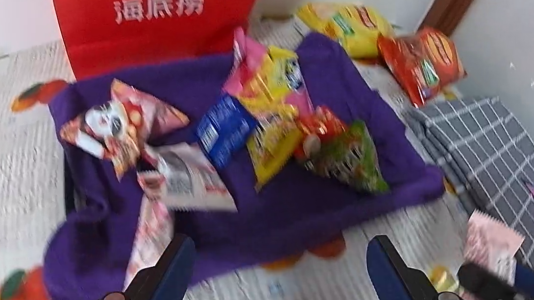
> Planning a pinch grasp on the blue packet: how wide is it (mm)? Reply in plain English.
The real-world width of the blue packet is close to 57 mm.
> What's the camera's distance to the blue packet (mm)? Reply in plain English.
From the viewpoint of this photo, the blue packet is 258 mm away.
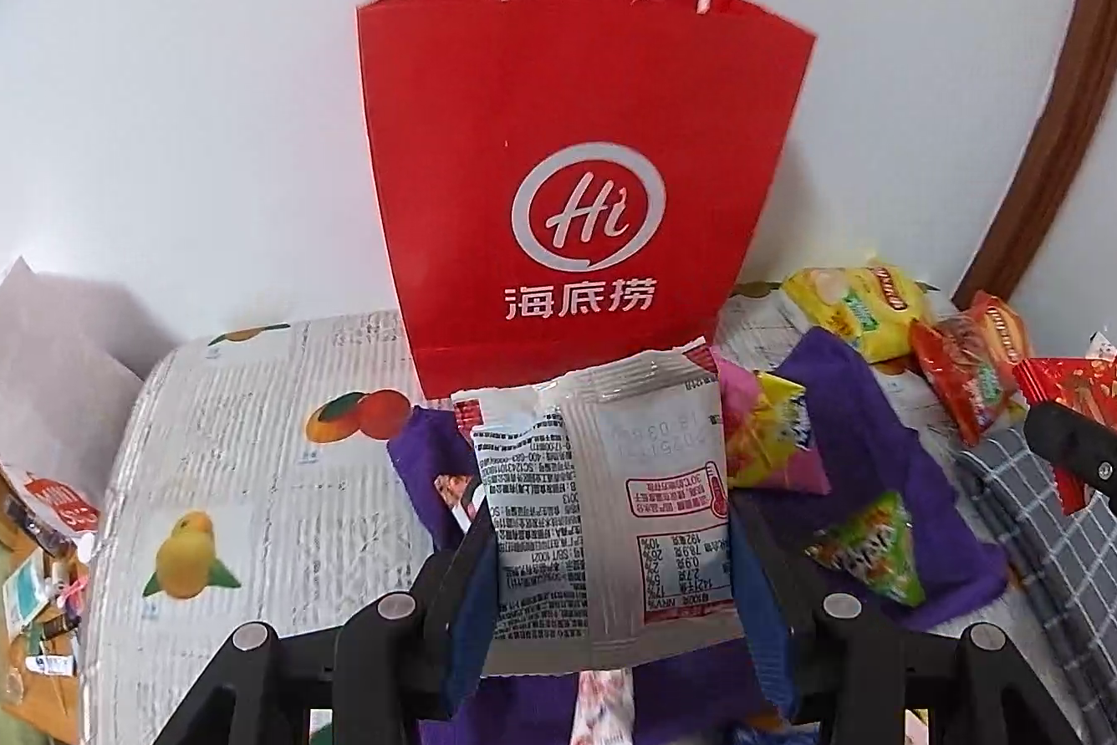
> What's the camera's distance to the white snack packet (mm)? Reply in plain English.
From the viewpoint of this photo, the white snack packet is 108 mm away.
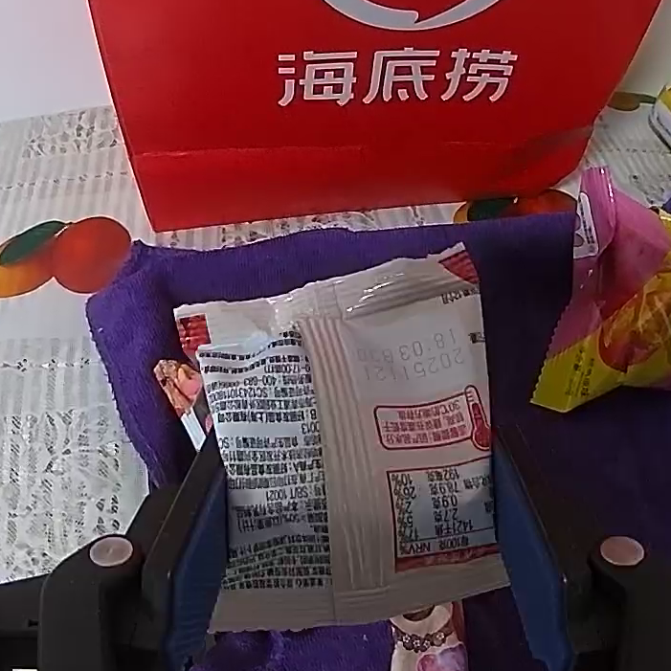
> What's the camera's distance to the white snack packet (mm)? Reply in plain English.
From the viewpoint of this photo, the white snack packet is 107 mm away.
